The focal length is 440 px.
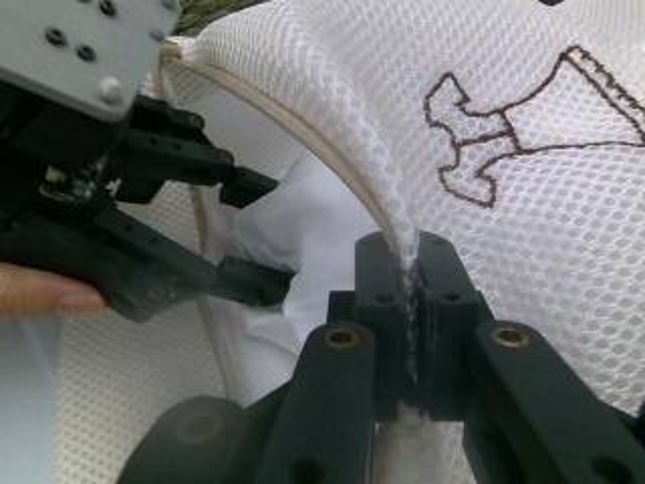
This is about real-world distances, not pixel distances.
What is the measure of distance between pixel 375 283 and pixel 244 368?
137 mm

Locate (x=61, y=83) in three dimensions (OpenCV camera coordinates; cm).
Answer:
(-6.3, -3.9, 11.3)

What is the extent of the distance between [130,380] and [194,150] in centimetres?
10.7

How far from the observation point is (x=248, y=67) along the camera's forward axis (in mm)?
120

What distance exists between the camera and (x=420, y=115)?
152mm

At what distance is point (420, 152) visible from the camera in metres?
0.144

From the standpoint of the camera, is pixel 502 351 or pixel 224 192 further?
pixel 224 192

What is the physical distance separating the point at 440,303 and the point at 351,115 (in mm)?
51

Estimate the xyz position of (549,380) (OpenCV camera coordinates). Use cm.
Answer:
(3.2, 1.9, 5.8)

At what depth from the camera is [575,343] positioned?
0.329 feet

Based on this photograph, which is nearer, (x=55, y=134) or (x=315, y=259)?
(x=55, y=134)

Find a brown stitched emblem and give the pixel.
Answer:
[543,122]

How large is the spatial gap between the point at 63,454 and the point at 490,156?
20.8 centimetres

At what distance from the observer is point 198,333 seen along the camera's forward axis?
215 mm

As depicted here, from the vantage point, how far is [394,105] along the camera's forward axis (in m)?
0.148

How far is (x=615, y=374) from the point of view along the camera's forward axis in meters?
0.094

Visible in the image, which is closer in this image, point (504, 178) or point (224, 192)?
point (504, 178)

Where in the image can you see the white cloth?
(321,224)

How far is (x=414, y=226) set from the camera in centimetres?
9.9
